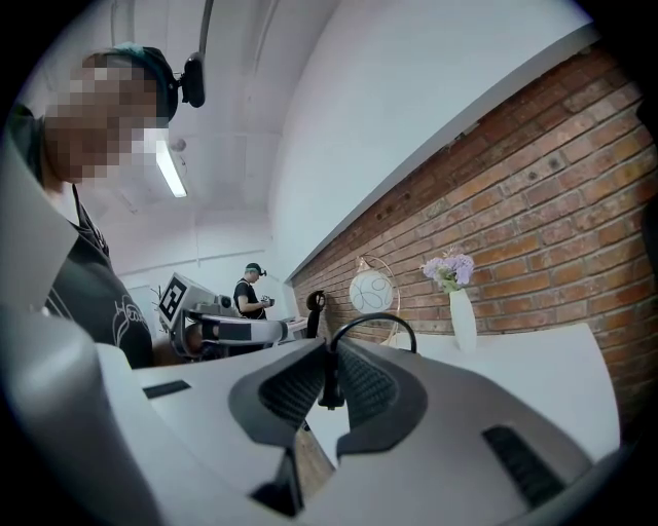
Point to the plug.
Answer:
(331, 390)

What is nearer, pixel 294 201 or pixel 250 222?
pixel 294 201

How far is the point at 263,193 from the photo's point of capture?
2724mm

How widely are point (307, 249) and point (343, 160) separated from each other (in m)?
0.82

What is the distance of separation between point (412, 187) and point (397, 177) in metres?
0.10

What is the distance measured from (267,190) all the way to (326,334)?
2.67 meters

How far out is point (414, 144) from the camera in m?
0.41

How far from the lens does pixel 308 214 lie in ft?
4.09

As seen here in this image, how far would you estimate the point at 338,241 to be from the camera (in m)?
1.19

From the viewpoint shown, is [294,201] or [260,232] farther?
[260,232]

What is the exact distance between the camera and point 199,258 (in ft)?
7.63

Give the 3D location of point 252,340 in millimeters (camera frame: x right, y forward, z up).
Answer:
(-89, 154, -88)

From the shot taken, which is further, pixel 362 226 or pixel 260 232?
pixel 260 232

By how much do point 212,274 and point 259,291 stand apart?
3.015 ft

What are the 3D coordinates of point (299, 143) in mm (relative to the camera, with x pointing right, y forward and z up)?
(-283, 1193, 1087)

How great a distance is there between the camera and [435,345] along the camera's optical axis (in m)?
0.50

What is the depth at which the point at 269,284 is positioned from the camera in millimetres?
2732

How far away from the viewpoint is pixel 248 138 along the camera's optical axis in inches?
61.30
